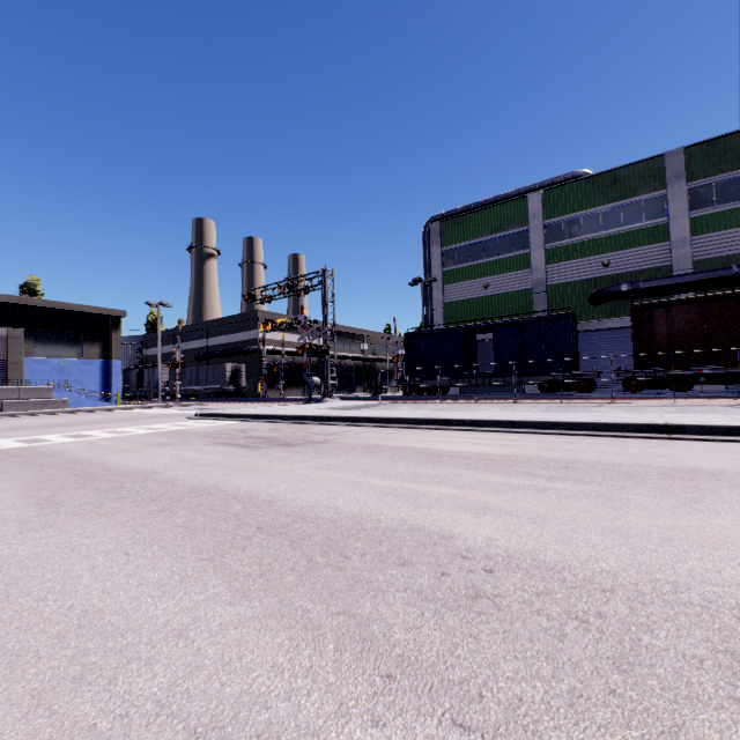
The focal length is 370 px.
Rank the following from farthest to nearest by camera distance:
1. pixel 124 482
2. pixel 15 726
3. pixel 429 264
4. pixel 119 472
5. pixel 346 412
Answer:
pixel 429 264 → pixel 346 412 → pixel 119 472 → pixel 124 482 → pixel 15 726

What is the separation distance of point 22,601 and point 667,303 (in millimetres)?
24424

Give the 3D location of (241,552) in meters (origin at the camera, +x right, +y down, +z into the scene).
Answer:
(-0.97, 1.37, 2.78)

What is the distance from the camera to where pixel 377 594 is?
2152mm

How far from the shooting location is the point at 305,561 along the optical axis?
2.60 m

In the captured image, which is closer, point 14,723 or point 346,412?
point 14,723

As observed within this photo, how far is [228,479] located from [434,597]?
381cm

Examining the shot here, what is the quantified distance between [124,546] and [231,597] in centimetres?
139

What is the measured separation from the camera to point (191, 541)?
9.87 ft

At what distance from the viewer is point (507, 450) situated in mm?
6656

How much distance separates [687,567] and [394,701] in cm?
214

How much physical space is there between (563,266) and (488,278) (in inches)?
210

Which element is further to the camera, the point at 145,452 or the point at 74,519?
the point at 145,452

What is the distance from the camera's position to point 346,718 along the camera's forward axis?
4.44 ft

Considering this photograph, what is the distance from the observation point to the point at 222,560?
266 centimetres

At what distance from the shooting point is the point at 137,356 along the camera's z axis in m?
65.2

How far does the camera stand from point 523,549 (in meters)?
2.68

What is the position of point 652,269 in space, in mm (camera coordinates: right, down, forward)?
(17872, -6323, 23391)

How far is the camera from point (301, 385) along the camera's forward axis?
51.0 metres

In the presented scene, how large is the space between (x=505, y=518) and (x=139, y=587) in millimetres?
2833

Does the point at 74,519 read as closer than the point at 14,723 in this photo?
No

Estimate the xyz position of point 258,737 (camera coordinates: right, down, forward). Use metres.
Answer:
(-0.39, 1.28, 1.29)

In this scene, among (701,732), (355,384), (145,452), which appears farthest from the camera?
(355,384)
